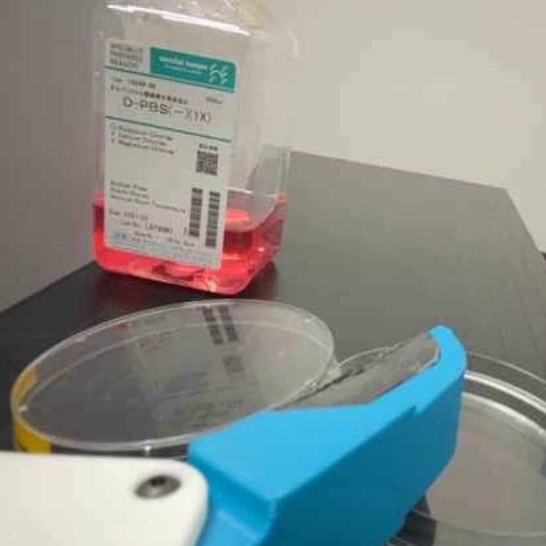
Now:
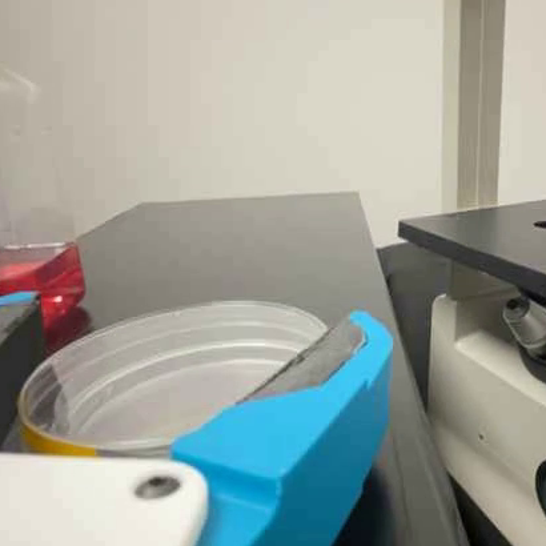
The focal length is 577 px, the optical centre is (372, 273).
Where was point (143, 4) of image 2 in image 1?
out of view
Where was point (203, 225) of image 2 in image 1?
[362, 193]
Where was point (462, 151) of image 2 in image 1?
out of view
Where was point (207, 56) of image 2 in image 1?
[372, 14]
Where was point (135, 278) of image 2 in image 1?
[314, 240]
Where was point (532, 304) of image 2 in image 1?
out of view
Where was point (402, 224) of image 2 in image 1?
out of view
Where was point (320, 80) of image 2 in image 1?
[477, 61]
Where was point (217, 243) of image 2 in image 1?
[382, 218]
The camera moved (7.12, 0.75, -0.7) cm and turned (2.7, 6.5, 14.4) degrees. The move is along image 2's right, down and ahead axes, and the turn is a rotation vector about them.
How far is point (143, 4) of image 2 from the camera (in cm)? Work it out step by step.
In image 1: out of view, so can't triangulate
Depth by eye ~ 100.9 cm
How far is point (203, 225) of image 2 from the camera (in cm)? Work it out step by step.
In image 1: (362, 193)
Lens distortion: small
With the camera's turn undone = (362, 193) rotated by (-2.7, -6.5, -14.4) degrees = (281, 233)
Parallax in x = 281 - 203 = 78 px
Pixels from centre = 281 - 372 = -91 px
Depth = (focal length * move right - pixels from centre * move ahead) / parallax = (577 * 7.12 - (-91) * (-0.7)) / 78 = (4108.24 - 63.7) / 78 = 4044.54 / 78 = 51.9 cm
